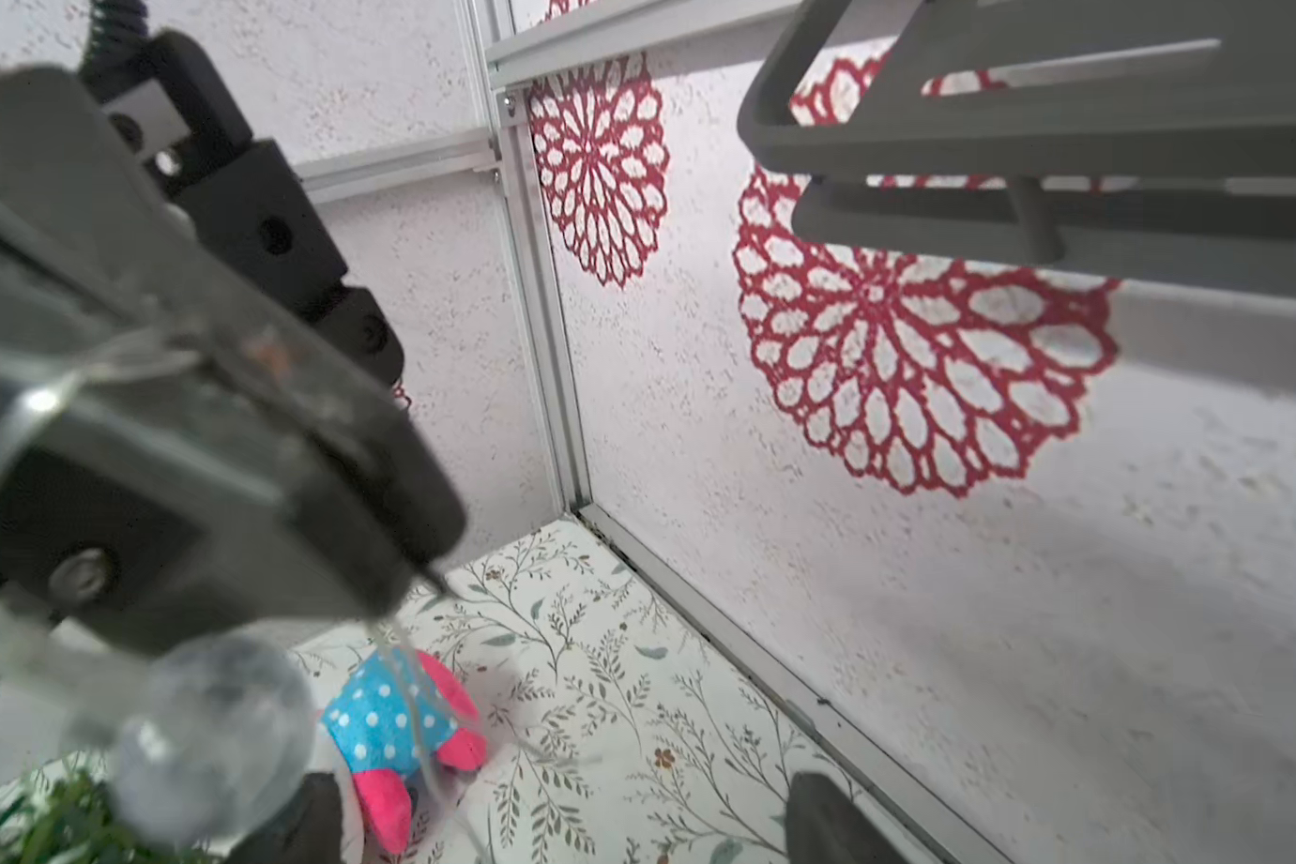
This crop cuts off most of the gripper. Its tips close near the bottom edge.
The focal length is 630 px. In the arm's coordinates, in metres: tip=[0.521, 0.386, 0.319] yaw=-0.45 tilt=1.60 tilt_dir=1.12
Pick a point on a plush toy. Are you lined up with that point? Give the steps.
Plush toy: at (369, 713)
Where the gripper would land if lowered straight down: below the image
Offset right in the image ≈ -0.174 m
Offset up in the image ≈ 0.252 m
Image right, in the arm's axes = (cos(yaw), sin(yaw)) = (cos(-0.45), sin(-0.45)) = (0.900, -0.435)
Image up, in the arm's axes = (-sin(yaw), cos(yaw)) = (0.435, 0.900)
Move = offset right × image right + offset up × image up = -0.174 × (0.900, -0.435) + 0.252 × (0.435, 0.900) = (-0.047, 0.302) m
Target = tip + move = (0.521, 0.386) + (-0.047, 0.302) = (0.474, 0.688) m
Length of the move = √((-0.047)² + 0.302²) = 0.306 m
Lined up (within 0.02 m)? 0.306 ≥ 0.02, so no
